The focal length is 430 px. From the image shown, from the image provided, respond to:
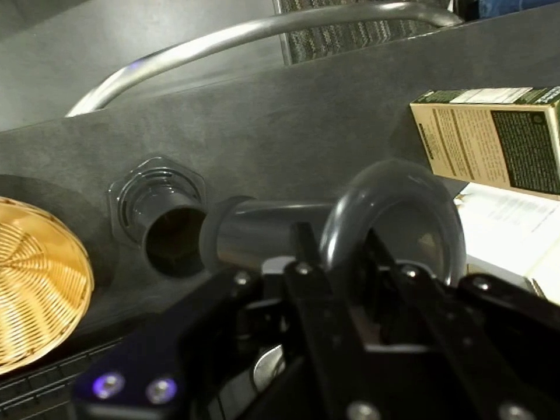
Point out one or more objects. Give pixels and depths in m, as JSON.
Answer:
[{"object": "wicker basket", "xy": [31, 291], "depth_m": 0.389}, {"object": "grey flanged tube", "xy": [273, 224], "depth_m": 0.214}, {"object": "dishwasher handle", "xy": [212, 48], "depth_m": 0.502}]

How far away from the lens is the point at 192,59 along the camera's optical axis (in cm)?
49.1

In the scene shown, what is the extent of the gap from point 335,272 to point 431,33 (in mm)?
461

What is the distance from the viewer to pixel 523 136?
0.417 m

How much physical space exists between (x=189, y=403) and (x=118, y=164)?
0.353 metres

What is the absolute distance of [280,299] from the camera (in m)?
0.121

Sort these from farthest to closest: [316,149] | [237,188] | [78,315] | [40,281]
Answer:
1. [316,149]
2. [237,188]
3. [40,281]
4. [78,315]

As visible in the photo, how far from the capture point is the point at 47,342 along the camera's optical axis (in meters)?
0.362

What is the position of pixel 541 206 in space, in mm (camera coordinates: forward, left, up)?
(499, -294, 4)

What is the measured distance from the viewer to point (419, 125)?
531 mm

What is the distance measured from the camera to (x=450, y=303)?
10.7 centimetres

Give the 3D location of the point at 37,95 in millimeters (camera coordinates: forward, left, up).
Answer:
(1039, 606, 286)

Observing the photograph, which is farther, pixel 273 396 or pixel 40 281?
pixel 40 281

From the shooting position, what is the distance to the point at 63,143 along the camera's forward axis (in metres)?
0.378

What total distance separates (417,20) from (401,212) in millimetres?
520

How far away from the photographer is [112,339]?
399 mm

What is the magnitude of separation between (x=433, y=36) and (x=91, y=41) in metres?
0.887

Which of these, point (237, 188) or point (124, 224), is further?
point (237, 188)
